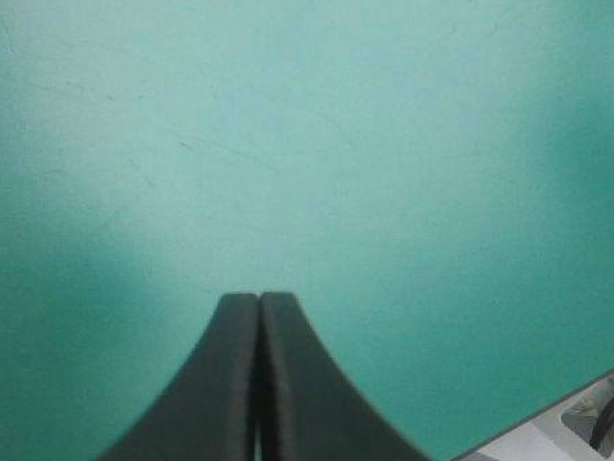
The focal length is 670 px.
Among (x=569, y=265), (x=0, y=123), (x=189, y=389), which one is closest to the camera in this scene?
(x=189, y=389)

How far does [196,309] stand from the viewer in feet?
1.056

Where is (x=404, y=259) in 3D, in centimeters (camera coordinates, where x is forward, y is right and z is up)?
(35.5, 5.0, -1.4)

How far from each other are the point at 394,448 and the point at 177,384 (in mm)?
29

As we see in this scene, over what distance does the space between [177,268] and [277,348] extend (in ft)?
0.753

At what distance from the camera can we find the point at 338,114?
344mm

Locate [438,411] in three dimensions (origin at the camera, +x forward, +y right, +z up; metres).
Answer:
(0.360, 0.066, -0.091)

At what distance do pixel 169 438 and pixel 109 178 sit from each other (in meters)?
0.251

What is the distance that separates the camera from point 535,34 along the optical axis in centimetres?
38.1

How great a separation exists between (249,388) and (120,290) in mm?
234

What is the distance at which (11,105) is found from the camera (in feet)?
0.970

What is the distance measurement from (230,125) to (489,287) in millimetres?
162

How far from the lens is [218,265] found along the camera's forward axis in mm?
325

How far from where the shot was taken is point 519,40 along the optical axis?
1.240ft

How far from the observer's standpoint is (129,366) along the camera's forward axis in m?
0.313

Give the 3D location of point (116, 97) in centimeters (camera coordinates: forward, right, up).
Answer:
(31.0, -9.1, 6.3)

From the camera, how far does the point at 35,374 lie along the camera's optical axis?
0.986ft

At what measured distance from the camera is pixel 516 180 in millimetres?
376

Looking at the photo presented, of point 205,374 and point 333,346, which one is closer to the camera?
point 205,374

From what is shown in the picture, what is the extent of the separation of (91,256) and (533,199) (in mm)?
235

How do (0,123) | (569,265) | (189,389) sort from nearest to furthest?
(189,389) → (0,123) → (569,265)

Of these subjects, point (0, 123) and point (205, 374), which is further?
point (0, 123)
